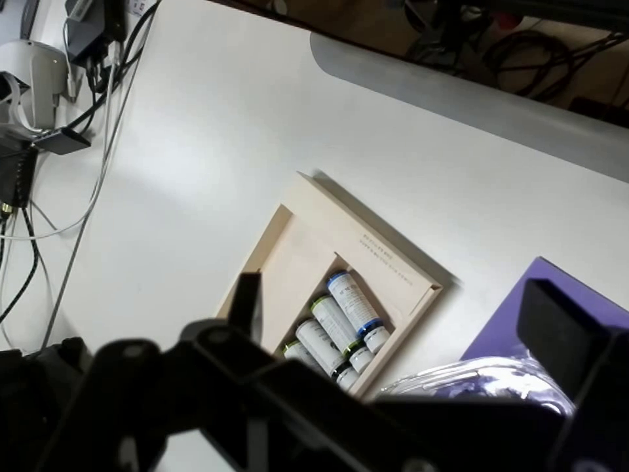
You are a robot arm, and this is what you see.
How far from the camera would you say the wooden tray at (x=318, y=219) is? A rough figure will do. The wooden tray at (x=318, y=219) sits about 0.45 meters away.
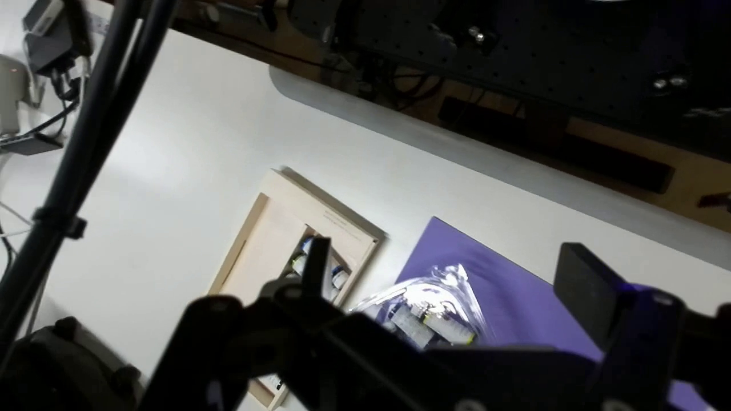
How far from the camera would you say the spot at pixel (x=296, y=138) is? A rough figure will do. The spot at pixel (x=296, y=138) sits about 0.59 meters away.
